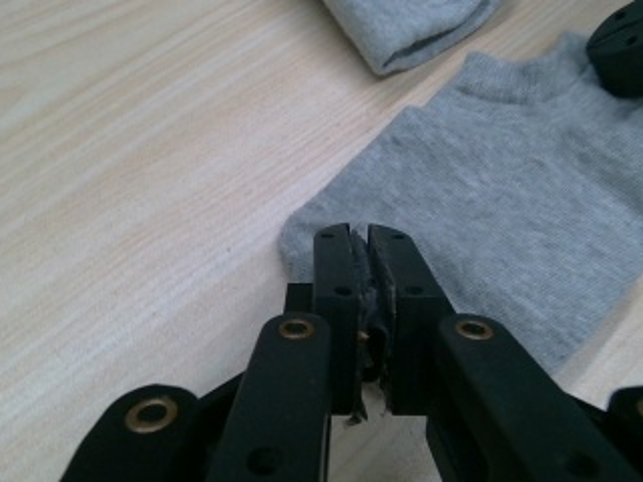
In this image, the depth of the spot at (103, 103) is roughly 15.0 cm.
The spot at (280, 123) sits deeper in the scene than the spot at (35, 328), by 3.2 cm.
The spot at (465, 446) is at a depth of 6.1 cm.
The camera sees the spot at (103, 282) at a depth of 12.0 cm.
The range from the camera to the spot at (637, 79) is 13.5 cm.
